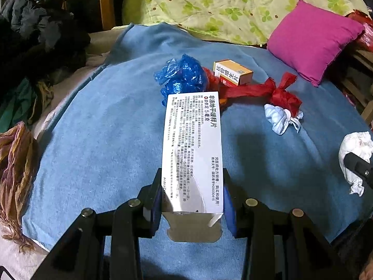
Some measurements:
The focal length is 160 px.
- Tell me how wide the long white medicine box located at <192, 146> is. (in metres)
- 0.040 metres
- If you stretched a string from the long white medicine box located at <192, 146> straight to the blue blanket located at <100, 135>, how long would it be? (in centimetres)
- 19.8 centimetres
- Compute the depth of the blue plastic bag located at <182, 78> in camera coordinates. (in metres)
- 0.242 metres
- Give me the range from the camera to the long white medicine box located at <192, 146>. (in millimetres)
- 113 millimetres
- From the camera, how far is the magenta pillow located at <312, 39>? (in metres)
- 0.376 metres
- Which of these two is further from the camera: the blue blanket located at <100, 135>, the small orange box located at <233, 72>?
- The small orange box
